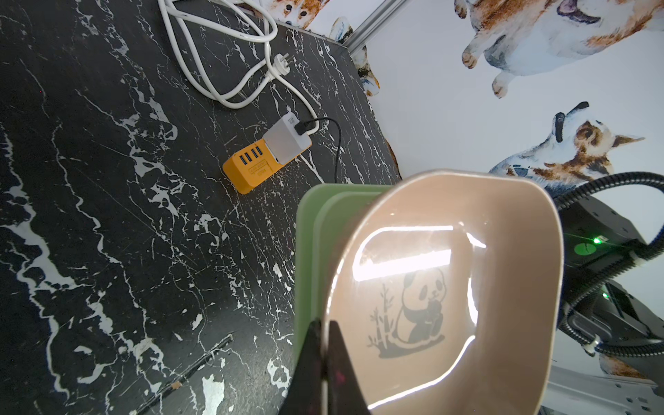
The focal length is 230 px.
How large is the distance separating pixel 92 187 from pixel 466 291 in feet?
1.086

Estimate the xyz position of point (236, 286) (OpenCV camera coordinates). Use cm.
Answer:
(-10.9, 9.8, 28.7)

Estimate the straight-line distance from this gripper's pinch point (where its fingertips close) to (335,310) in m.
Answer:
0.032

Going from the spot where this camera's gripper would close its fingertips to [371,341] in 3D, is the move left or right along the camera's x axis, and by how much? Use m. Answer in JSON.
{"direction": "right", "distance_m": 0.028}

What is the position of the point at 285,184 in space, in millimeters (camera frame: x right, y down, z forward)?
(-65, -28, 386)

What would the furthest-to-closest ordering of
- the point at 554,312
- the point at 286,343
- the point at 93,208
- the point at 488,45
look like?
1. the point at 488,45
2. the point at 286,343
3. the point at 93,208
4. the point at 554,312

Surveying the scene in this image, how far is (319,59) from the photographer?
0.563 metres

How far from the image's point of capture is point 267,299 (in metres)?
0.311

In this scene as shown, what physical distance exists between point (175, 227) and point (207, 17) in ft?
1.043

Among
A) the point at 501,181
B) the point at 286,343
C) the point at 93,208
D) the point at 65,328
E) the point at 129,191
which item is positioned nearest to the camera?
the point at 501,181

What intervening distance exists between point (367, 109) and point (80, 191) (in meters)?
0.626

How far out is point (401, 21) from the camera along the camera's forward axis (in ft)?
2.109

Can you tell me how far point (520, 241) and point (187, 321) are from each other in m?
0.299

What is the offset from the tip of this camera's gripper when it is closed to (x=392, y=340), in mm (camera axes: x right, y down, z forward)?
(42, 31, 50)

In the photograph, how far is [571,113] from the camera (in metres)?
0.500

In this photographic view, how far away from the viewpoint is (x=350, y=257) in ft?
0.423

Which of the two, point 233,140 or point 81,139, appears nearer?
point 81,139

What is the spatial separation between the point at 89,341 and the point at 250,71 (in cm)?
36.8

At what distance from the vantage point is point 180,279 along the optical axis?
9.79 inches

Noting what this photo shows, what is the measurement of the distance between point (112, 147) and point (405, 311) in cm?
30.7

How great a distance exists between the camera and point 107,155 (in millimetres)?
233

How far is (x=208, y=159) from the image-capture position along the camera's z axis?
305 mm

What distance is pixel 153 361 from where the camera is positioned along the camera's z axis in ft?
0.713

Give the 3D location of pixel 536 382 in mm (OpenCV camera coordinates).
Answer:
(130, 104, 142)

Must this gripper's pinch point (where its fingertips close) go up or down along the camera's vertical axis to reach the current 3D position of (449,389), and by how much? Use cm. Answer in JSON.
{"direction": "down", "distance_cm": 7.2}

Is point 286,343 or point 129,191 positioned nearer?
point 129,191

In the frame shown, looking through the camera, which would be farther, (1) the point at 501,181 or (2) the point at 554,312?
(2) the point at 554,312
